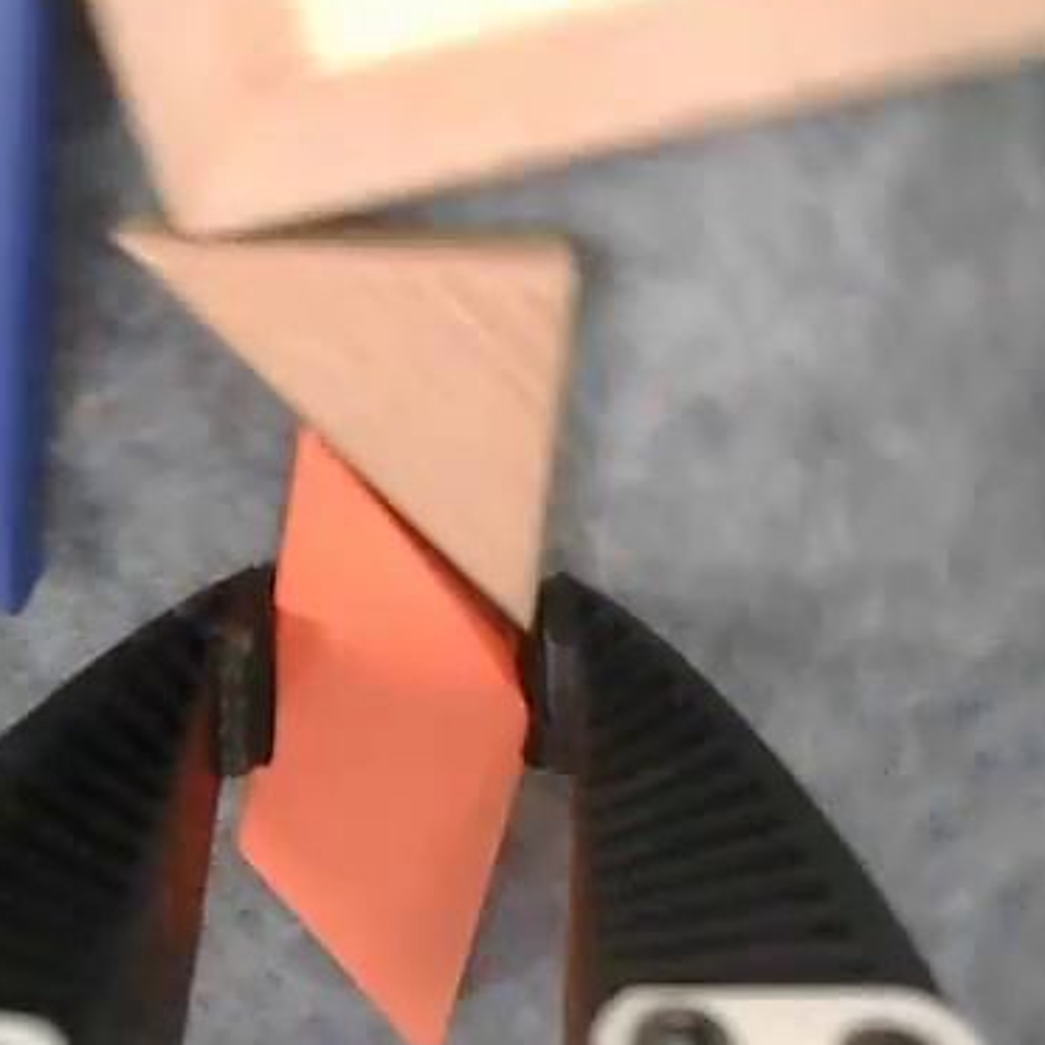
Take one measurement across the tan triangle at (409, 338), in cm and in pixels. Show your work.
Real size ≈ 2.3 cm
Edge pixels: (319, 432), (509, 235)
Size in the image = √((509 − 319)² + (432 − 235)²) = 274 px
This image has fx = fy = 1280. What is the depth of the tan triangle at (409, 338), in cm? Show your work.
Distance = focal length × real size ÷ size in the image = 1280 × 2.3 ÷ 274 = 10.7 cm
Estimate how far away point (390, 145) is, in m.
0.095
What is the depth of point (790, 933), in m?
0.082
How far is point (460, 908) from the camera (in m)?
0.130
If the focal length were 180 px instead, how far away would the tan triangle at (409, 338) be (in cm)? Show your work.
Distance = focal length × real size ÷ size in the image = 180 × 2.3 ÷ 274 = 1.5 cm
